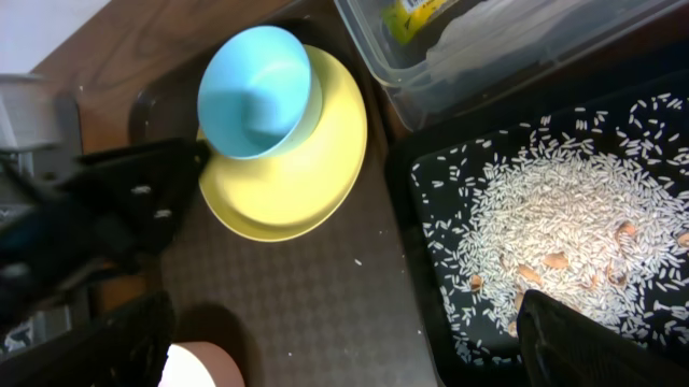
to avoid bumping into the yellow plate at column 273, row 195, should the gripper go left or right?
right
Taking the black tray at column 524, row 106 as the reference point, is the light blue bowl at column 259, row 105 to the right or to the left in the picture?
left
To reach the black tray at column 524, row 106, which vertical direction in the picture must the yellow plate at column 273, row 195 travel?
up
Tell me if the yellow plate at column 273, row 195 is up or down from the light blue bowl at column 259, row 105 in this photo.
down
